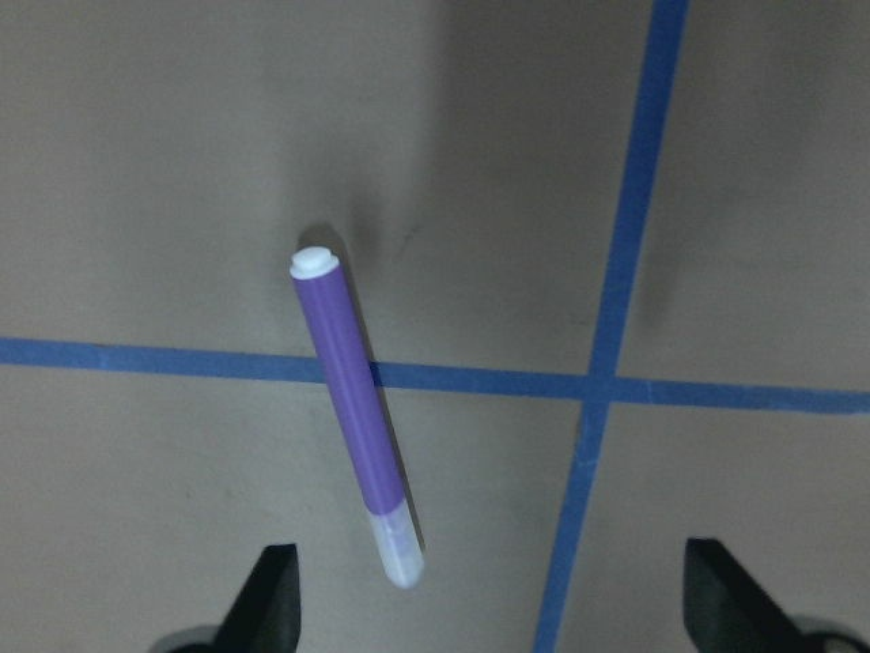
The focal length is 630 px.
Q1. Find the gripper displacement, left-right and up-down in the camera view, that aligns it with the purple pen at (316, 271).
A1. Left 50 mm; up 71 mm.

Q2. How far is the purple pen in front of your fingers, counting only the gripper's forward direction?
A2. 40 mm.

